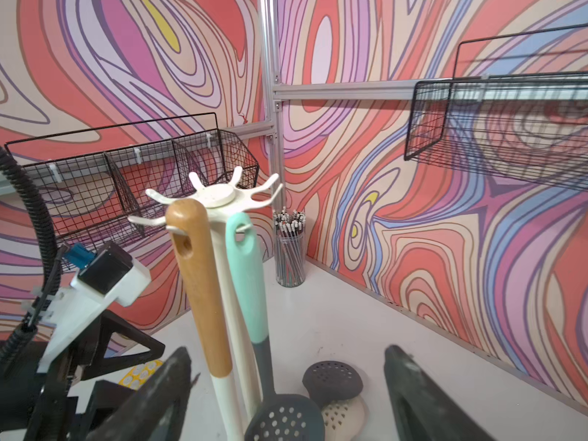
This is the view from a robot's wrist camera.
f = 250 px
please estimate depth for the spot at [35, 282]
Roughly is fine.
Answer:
Estimated at 43 centimetres.
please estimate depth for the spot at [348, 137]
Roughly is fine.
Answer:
Estimated at 60 centimetres.
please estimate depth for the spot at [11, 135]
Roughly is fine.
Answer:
Estimated at 36 centimetres.
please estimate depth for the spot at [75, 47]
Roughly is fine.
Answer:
Estimated at 39 centimetres.
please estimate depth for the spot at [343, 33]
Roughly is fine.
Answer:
Estimated at 53 centimetres.
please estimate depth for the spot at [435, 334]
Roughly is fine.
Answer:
Estimated at 55 centimetres.
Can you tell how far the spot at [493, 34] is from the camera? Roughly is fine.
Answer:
Its depth is about 38 centimetres.
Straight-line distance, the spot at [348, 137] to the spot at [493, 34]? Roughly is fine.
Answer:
I get 29 centimetres.
